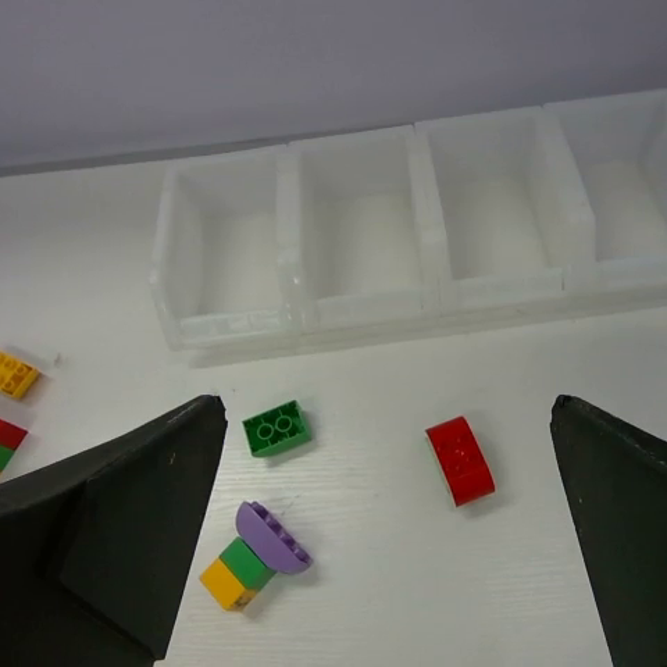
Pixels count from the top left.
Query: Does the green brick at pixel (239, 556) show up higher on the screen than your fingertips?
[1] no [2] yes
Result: 1
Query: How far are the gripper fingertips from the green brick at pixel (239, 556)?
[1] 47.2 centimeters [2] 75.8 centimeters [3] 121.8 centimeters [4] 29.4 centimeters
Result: 4
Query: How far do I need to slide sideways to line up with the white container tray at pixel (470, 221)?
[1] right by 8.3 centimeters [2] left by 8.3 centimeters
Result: 1
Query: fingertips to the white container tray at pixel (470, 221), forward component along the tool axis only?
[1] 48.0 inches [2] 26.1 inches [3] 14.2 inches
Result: 3
